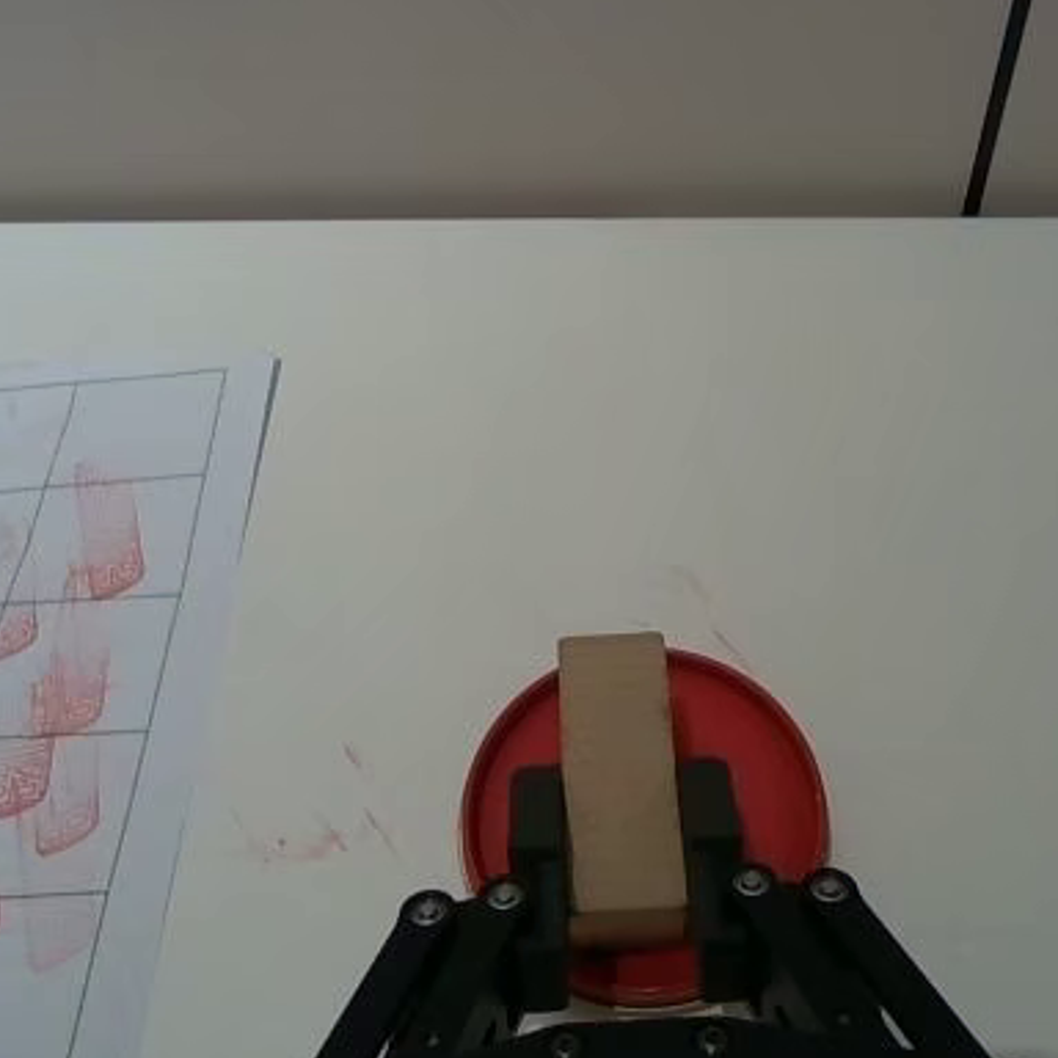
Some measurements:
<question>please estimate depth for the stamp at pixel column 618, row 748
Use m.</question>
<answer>Estimated at 0.173 metres.</answer>
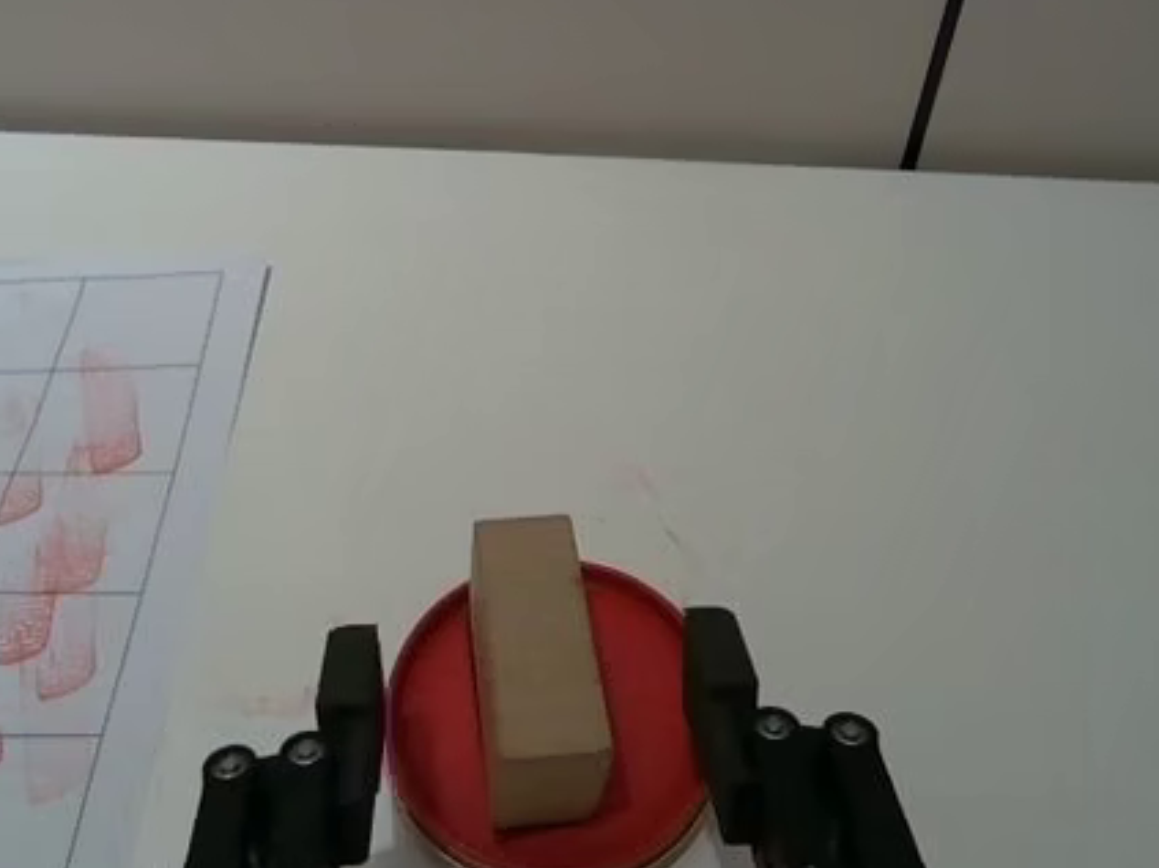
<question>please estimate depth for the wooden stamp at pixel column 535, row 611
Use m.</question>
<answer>Estimated at 0.182 metres.</answer>
